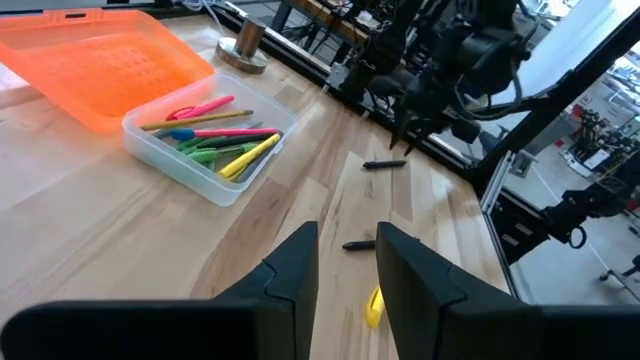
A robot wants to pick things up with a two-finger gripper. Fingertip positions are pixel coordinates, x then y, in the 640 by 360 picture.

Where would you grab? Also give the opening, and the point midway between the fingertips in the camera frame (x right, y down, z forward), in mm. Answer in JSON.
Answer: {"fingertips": [[357, 307], [384, 315]], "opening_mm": 33, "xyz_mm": [49, 129, 325]}

